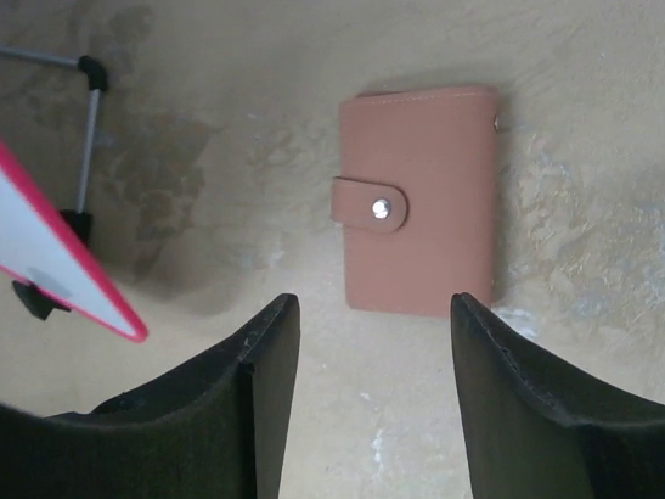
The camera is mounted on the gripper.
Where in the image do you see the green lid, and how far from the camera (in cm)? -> This photo doesn't show any green lid.
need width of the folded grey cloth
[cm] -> I can't see the folded grey cloth here.
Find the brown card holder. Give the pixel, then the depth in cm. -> (426, 198), 24.0 cm
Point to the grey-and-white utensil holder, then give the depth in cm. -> No grey-and-white utensil holder in view, so I can't say.
